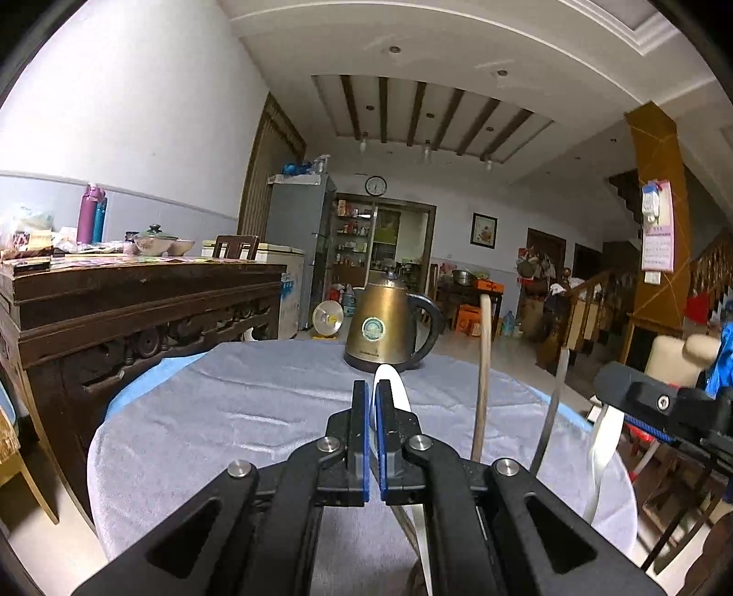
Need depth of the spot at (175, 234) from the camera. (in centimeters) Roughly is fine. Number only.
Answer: 157
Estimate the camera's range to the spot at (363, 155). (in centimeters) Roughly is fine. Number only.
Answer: 436
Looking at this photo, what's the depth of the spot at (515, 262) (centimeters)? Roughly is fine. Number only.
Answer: 461
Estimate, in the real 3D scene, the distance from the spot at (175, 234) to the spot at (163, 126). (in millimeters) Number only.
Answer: 753
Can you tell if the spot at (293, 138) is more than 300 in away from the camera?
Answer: Nope
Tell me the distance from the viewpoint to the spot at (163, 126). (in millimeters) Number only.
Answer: 1146
